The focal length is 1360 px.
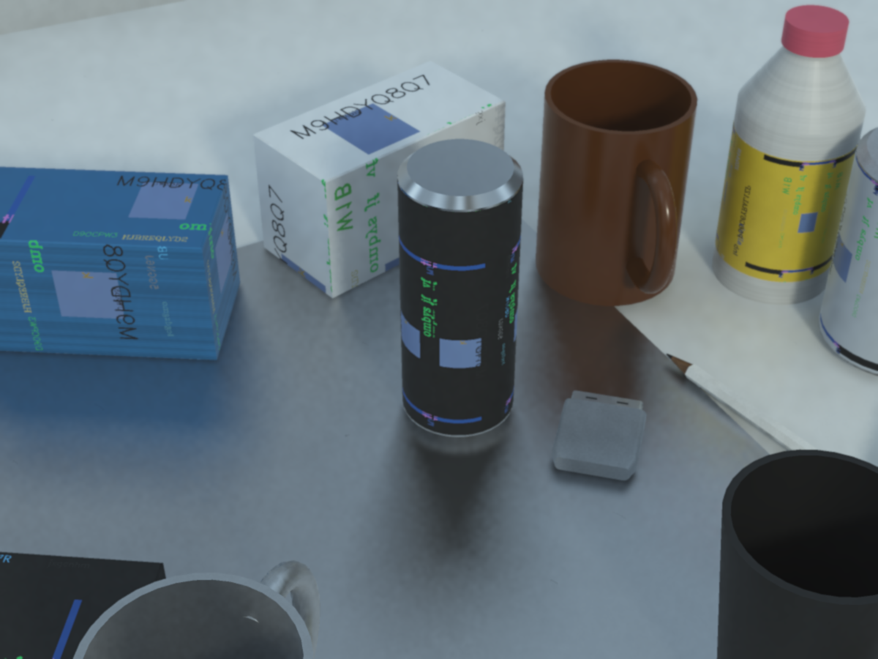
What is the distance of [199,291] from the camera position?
0.654 meters

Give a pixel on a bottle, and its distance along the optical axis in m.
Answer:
(789, 164), 0.668 m

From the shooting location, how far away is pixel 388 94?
0.743 metres

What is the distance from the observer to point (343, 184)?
68.4cm

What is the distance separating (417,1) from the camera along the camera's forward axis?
1.005 m

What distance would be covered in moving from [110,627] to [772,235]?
0.406m

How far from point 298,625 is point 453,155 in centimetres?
23.1

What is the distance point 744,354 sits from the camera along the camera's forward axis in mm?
689

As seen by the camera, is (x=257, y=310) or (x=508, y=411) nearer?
(x=508, y=411)

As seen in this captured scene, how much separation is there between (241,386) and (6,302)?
121mm

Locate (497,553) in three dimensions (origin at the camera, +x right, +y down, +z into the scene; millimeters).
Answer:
(25, 95, 582)

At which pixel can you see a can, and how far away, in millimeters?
(459,284), 577 millimeters

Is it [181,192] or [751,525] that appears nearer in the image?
[751,525]

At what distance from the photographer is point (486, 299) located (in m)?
0.585

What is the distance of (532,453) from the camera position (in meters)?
0.629

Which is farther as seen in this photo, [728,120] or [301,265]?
[728,120]

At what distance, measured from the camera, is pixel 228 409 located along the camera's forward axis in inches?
25.71

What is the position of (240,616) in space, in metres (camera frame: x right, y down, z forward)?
(-0.065, 0.094, 0.449)

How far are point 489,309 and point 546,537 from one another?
0.102m
